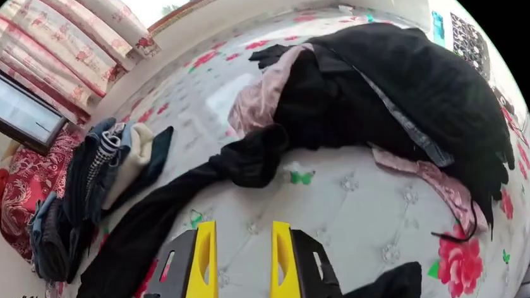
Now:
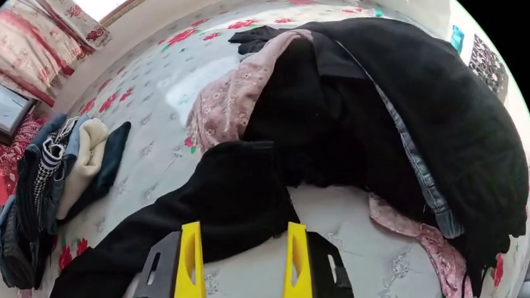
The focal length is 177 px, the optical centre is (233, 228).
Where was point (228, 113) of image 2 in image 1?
[263, 101]
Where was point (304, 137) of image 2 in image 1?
[316, 111]
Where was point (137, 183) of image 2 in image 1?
[186, 167]
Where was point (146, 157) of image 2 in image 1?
[193, 148]
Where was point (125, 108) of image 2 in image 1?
[164, 118]
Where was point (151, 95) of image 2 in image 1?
[188, 105]
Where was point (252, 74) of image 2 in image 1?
[276, 75]
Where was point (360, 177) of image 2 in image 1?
[361, 135]
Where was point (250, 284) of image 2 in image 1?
[291, 221]
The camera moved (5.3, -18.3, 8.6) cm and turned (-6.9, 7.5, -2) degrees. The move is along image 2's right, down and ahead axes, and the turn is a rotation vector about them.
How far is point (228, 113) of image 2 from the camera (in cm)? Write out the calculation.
In image 1: (263, 101)
Lens distortion: too large to triangulate
Depth by eye ≈ 28.8 cm
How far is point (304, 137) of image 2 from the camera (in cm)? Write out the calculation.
In image 1: (316, 111)
Lens distortion: too large to triangulate
Depth by eye ≈ 27.7 cm
